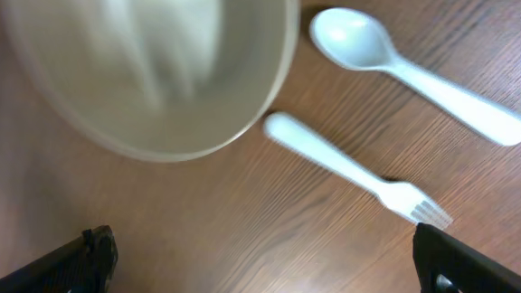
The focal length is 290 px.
Operator: How far left/right must the TCP travel to sit in line with the spoon seen at (351, 37)?
A: right 61 millimetres
B: left 61 millimetres
Robot: A
Operator: From the jaws, how far left or right is the white fork seen at (401, 197)?
A: left 113 millimetres
B: right 113 millimetres
Robot: B
Operator: For this image, determine the depth of the white fork seen at (401, 197).
A: 109 millimetres
B: 230 millimetres
C: 158 millimetres
D: 334 millimetres
Robot: B
